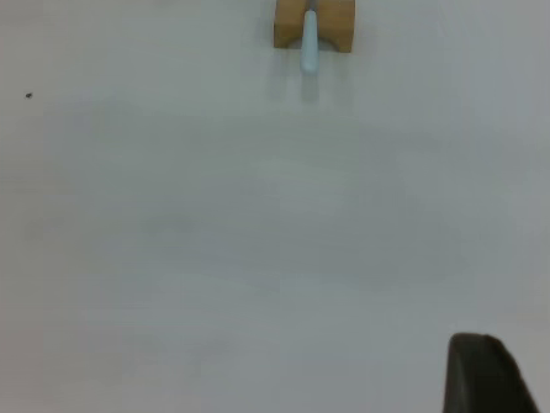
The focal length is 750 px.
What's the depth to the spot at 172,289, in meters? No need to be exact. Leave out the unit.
0.49
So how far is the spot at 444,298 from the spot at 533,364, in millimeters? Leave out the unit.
65
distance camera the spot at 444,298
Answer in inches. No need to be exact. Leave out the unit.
19
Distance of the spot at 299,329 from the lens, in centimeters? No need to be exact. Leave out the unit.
47
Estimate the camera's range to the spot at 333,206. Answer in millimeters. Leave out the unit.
516
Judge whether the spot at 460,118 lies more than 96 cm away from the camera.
no
